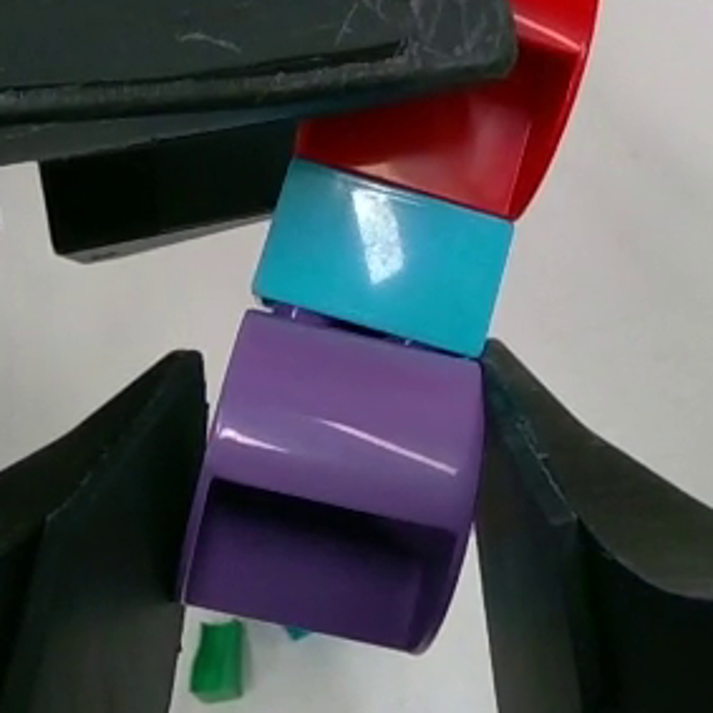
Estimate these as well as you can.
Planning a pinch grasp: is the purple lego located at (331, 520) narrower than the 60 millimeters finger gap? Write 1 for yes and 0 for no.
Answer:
1
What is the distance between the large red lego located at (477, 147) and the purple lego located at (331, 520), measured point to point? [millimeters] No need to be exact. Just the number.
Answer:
51
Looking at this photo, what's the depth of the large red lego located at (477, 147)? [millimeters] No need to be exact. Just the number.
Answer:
129
